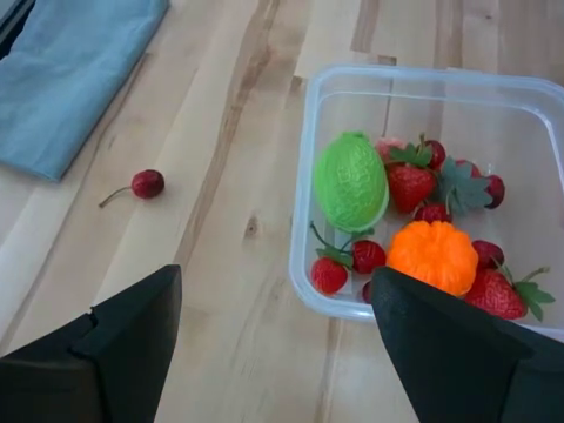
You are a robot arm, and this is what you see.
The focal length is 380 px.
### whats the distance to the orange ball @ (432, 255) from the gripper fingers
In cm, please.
15.8 centimeters

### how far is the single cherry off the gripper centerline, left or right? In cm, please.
left: 8.4 centimeters

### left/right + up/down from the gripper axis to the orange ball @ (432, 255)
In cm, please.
right: 10.4 centimeters; down: 4.4 centimeters

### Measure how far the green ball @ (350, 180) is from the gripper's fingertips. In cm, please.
15.1 centimeters

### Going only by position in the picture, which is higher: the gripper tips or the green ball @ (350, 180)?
the green ball @ (350, 180)

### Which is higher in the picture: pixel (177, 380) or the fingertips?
the fingertips

